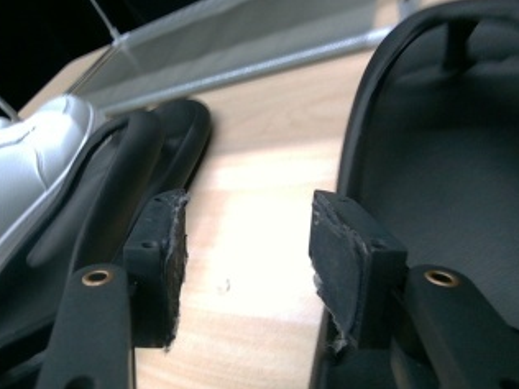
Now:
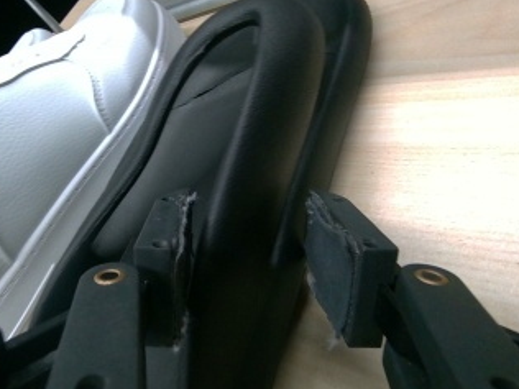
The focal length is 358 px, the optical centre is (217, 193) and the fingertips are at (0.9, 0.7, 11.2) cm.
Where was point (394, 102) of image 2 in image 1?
[219, 167]
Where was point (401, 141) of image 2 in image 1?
[219, 190]
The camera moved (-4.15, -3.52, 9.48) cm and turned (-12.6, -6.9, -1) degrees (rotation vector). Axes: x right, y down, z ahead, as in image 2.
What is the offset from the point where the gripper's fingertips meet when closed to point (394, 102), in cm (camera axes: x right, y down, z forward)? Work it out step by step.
Same point in image 1: (219, 167)
Lens distortion: small
Without the rotation = (219, 167) rotated by (12.6, 6.9, 1) degrees = (265, 85)
Shift in x = 265 - 394 = -129 px
Pixels from centre = 265 - 217 = 48 px
Depth = (focal length * move right - pixels from centre * move ahead) / shift = (358 * (-4.15) - 48 * 9.48) / (-129) = (-1485.7 - 455.04) / (-129) = -1940.74 / (-129) = 15.0 cm
Right of the camera = (x - centre x) * depth / focal length = (394 - 217) * 15.0 / 358 = 7.4 cm
Down from the camera = (y - centre y) * depth / focal length = (102 - 193) * 15.0 / 358 = -3.8 cm
From the fingertips = (right, down, depth) - fingertips = (7.4, -3.8, 15.0) - (0.9, 0.7, 11.2) = (6.5, -4.5, 3.8) cm
Between the fingers? no
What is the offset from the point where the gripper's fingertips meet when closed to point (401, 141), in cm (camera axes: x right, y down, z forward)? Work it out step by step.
Same point in image 1: (219, 190)
Lens distortion: small
Without the rotation = (219, 190) rotated by (12.6, 6.9, 1) degrees = (264, 110)
Shift in x = 264 - 401 = -137 px
Pixels from centre = 264 - 217 = 47 px
Depth = (focal length * move right - pixels from centre * move ahead) / shift = (358 * (-4.15) - 47 * 9.48) / (-137) = (-1485.7 - 445.56) / (-137) = -1931.26 / (-137) = 14.1 cm
Right of the camera = (x - centre x) * depth / focal length = (401 - 217) * 14.1 / 358 = 7.2 cm
Down from the camera = (y - centre y) * depth / focal length = (141 - 193) * 14.1 / 358 = -2.0 cm
From the fingertips = (right, down, depth) - fingertips = (7.2, -2.0, 14.1) - (0.9, 0.7, 11.2) = (6.3, -2.7, 2.9) cm
Between the fingers? no
